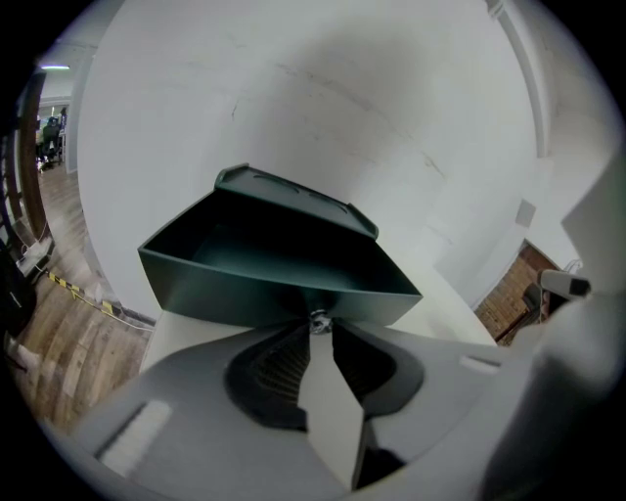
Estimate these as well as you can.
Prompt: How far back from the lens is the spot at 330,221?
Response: Around 19.9 cm.

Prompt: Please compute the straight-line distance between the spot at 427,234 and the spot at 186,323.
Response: Around 64.0 cm.

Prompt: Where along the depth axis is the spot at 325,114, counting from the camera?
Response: Around 22.1 cm.

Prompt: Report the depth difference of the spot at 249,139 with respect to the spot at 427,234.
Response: Around -23.0 cm.

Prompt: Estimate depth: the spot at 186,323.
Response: Around 9.7 cm.

